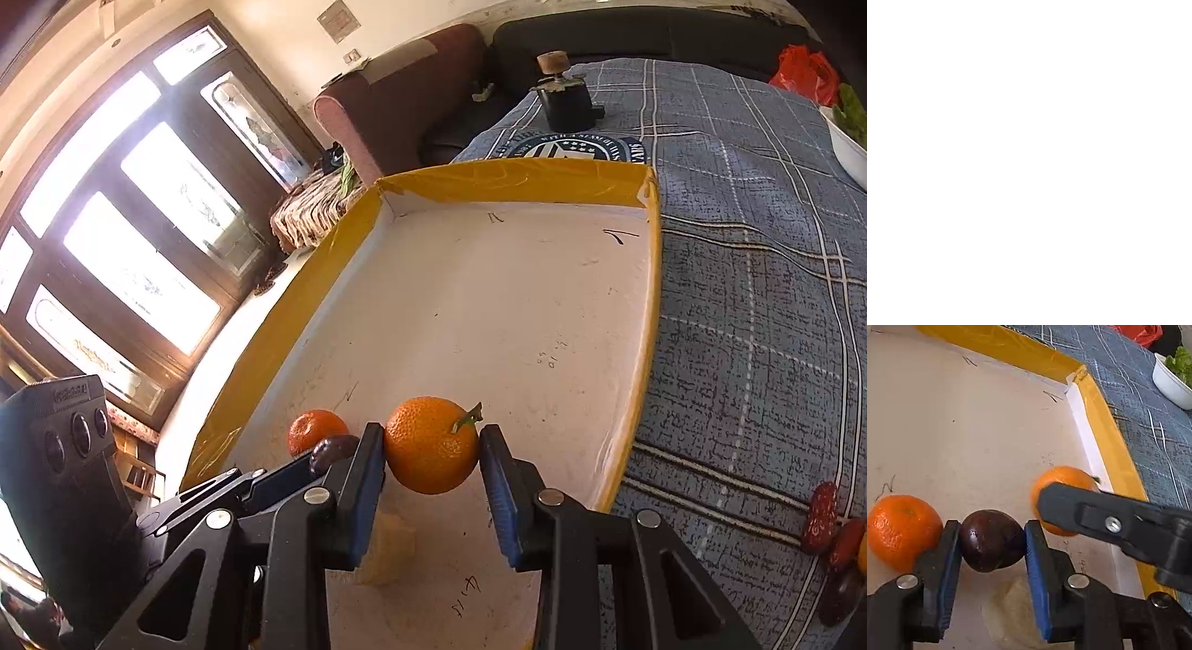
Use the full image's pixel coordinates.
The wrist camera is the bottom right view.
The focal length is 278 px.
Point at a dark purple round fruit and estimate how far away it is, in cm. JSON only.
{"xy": [992, 550], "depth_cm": 10.6}
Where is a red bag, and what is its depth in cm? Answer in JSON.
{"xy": [1134, 326], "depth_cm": 100.7}
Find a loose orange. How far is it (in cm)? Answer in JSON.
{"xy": [903, 530], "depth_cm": 10.2}
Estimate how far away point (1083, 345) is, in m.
0.472
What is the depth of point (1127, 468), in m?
0.187
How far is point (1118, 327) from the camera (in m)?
1.054
